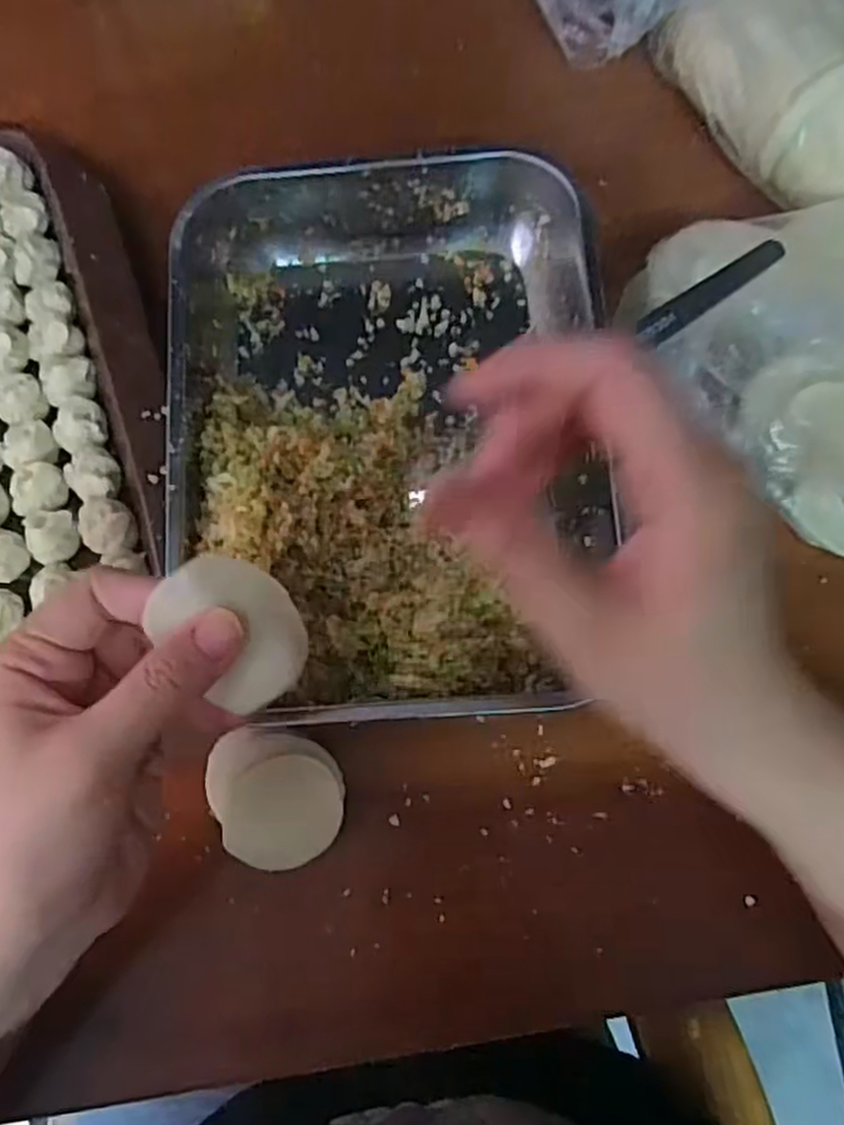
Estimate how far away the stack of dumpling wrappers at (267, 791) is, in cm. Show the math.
Opposite edges: (275, 730), (275, 873)
Physical span ≈ 5.9 cm
Span in pixels = 873 − 730 = 143 px
Focal length ≈ 770 px
Depth = focal length × physical span ÷ span in pixels = 770 × 5.9 ÷ 143 = 31.8 cm
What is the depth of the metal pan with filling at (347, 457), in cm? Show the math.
Opposite edges: (383, 159), (383, 718)
Physical span ≈ 24.5 cm
Span in pixels = 718 − 159 = 559 px
Depth = focal length × physical span ÷ span in pixels = 770 × 24.5 ÷ 559 = 33.7 cm
